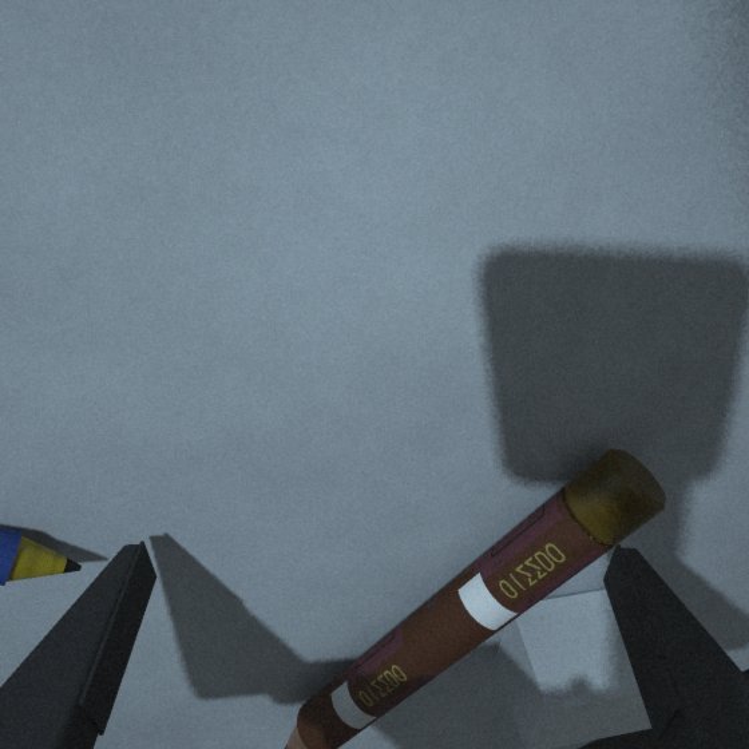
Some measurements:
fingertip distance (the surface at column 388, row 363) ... 1.6 in
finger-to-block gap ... 2.7 in
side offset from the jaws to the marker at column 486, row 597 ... 1.0 in to the right
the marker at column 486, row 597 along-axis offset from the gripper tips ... 0.3 in
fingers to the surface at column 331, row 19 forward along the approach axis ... 0.3 in
